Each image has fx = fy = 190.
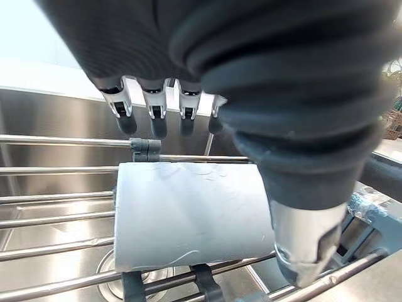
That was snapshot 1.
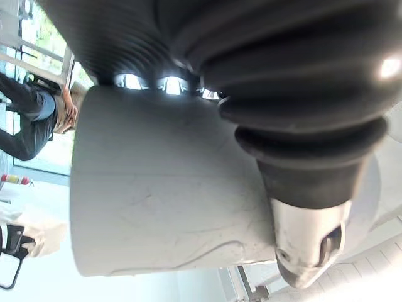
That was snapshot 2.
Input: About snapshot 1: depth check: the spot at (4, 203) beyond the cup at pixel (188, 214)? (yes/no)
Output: yes
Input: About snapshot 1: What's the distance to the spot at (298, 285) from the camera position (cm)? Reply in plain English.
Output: Somewhere near 9 centimeters.
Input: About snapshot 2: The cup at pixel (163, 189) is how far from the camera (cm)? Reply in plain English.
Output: 7 centimeters from the camera.
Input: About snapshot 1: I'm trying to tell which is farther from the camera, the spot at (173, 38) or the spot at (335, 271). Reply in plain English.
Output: The spot at (335, 271) sits farther back.
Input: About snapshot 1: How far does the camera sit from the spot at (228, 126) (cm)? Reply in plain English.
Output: About 7 centimeters from the camera.
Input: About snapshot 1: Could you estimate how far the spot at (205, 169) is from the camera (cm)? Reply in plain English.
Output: I'd say 14 centimeters.
